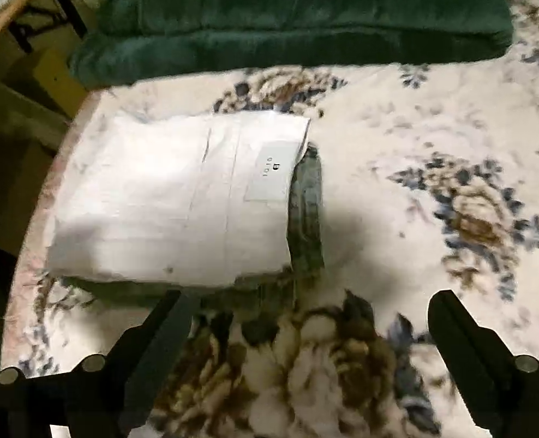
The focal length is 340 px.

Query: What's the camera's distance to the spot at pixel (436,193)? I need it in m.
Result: 0.342 metres
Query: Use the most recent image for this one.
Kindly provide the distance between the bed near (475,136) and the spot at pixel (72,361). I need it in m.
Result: 0.577 metres
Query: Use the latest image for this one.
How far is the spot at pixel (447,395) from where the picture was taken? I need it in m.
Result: 0.264 metres
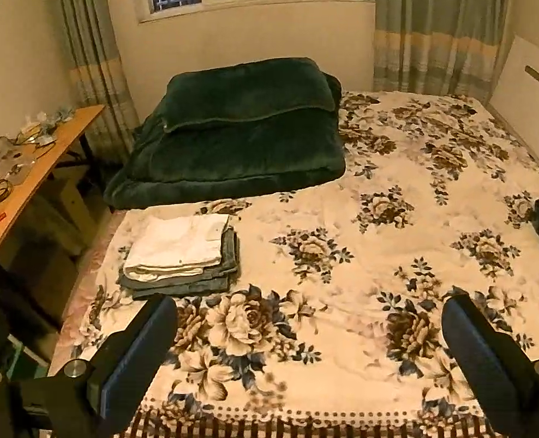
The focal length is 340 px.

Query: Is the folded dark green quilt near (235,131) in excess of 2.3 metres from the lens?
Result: no
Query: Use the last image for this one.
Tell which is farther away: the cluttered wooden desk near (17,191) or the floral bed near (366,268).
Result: the cluttered wooden desk
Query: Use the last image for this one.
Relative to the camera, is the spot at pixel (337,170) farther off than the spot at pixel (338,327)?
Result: yes
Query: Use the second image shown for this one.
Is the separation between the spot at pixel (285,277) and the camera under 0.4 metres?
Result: no
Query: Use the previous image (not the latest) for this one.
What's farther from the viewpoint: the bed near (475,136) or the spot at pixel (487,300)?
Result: the bed near (475,136)
